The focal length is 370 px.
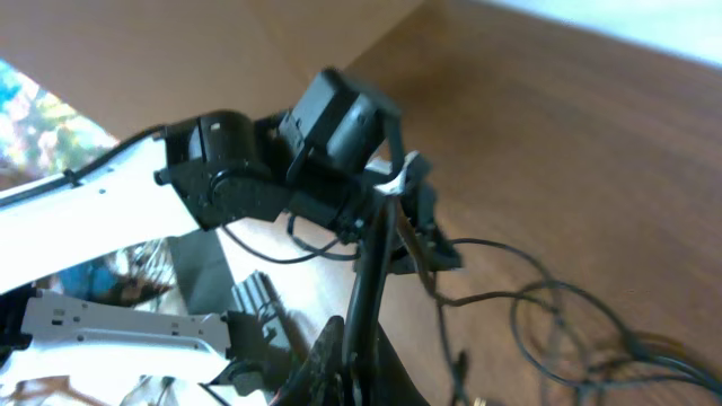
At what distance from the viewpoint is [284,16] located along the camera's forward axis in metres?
0.798

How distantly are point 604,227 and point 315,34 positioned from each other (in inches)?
27.81

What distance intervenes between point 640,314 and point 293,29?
80.7 centimetres

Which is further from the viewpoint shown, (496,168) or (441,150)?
(441,150)

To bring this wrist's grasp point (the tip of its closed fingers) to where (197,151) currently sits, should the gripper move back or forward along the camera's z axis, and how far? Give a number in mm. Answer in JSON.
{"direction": "forward", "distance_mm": 149}

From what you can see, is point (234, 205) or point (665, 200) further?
point (665, 200)

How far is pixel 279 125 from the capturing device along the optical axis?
29.5 centimetres

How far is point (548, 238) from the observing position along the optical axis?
1.647ft

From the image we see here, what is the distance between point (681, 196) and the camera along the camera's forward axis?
1.501 feet

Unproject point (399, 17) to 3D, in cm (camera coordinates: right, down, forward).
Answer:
(10.7, -47.1, 92.8)

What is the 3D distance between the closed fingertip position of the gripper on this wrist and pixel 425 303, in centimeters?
46.1

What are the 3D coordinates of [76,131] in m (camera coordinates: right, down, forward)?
(-1.585, -0.400, 2.039)

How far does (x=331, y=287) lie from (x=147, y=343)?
1.007 ft

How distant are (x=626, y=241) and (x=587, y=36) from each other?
0.405m

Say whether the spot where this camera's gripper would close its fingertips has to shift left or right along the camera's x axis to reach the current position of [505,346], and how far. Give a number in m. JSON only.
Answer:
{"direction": "right", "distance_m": 0.186}

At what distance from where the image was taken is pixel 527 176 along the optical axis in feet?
1.848

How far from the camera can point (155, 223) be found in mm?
247

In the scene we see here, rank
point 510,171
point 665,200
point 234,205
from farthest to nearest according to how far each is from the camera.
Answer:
point 510,171
point 665,200
point 234,205

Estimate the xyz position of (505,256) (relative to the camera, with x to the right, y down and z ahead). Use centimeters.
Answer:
(20.9, 7.6, 51.5)

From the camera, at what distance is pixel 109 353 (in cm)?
33.3

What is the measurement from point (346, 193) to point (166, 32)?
2.096ft

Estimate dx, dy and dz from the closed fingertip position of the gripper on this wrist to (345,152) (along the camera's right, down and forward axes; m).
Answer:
(-0.009, -0.072, 0.178)

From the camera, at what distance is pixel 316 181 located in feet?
0.941

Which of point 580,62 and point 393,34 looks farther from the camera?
point 393,34

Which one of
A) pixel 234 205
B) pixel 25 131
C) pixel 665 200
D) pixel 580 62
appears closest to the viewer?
pixel 234 205

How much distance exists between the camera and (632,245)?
45.3 cm

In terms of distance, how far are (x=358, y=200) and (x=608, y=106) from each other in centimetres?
48.8
